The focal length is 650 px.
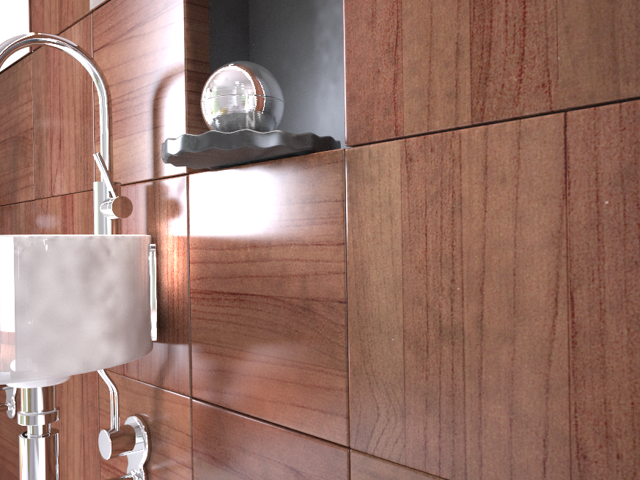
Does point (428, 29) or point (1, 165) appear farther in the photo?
point (1, 165)

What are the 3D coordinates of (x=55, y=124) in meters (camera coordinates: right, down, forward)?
(-0.53, -0.23, 1.29)

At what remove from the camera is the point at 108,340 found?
80 cm

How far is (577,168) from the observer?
0.50 meters

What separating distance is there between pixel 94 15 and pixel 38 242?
581mm

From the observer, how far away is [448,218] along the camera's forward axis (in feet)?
1.93

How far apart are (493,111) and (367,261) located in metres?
0.20

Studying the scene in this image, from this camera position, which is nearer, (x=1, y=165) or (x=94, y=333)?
(x=94, y=333)

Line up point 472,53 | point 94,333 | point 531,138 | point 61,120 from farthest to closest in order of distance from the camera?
point 61,120 > point 94,333 > point 472,53 > point 531,138

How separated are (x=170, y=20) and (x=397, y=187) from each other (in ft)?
1.68

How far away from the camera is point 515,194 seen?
0.54 m

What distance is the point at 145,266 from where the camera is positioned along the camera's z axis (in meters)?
0.89

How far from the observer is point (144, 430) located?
1.01m

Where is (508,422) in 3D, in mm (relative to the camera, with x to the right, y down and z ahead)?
(157, 152, 546)

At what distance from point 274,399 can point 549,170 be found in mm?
429

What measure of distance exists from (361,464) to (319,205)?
0.91 ft

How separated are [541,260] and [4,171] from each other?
1.39 metres

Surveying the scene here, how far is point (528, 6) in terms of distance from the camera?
0.53m

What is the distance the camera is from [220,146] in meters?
0.70

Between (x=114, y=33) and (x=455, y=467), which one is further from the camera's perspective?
(x=114, y=33)

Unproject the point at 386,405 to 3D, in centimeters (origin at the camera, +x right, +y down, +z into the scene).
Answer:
(7, 16, 65)

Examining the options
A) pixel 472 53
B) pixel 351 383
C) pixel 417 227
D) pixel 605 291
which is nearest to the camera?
pixel 605 291

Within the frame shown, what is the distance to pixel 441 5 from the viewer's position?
23.3 inches
